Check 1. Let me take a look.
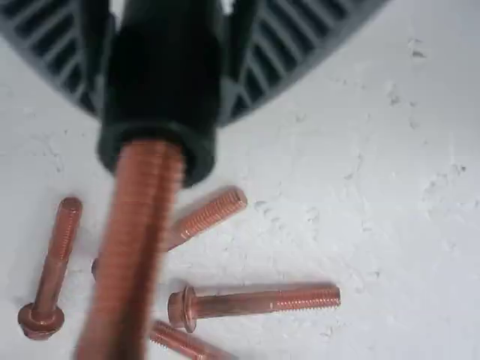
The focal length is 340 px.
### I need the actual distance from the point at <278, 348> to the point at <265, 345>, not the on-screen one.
0.8 cm

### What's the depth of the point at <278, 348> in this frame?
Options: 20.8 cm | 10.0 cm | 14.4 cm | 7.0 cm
20.8 cm

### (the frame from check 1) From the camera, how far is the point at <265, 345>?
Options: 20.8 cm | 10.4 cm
20.8 cm

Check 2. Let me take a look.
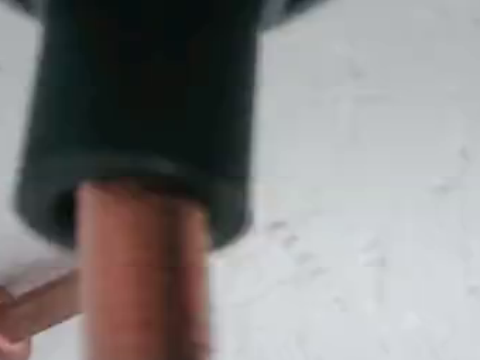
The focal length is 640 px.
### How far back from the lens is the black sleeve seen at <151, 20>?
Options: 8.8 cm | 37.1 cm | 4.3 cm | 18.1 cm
8.8 cm

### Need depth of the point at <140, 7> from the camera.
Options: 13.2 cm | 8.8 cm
8.8 cm

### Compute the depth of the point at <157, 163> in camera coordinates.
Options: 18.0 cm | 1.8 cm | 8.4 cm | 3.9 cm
8.4 cm

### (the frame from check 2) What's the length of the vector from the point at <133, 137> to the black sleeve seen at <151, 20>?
1.7 cm

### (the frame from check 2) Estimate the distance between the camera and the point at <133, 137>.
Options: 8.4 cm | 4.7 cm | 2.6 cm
8.4 cm

